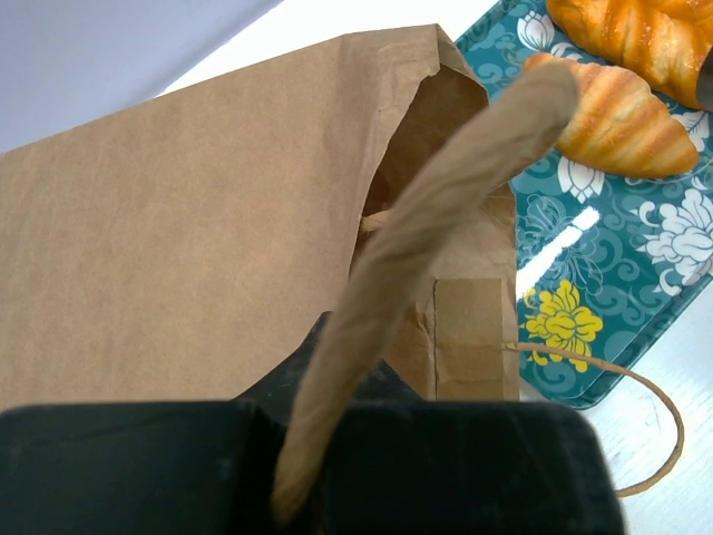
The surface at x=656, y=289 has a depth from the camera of 302 mm.
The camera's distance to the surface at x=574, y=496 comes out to 30 mm.
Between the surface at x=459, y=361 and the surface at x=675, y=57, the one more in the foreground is the surface at x=459, y=361.
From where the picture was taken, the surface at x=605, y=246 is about 315 mm away.
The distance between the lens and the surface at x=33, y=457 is 32 mm.
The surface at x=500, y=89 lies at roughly 364 mm from the camera.
